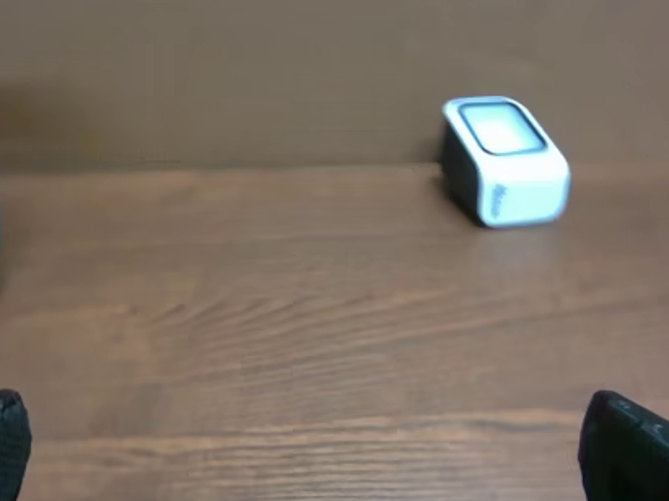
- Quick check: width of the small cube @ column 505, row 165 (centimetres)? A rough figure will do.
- 11 cm
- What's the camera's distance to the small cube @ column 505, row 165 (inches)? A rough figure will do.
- 19 in
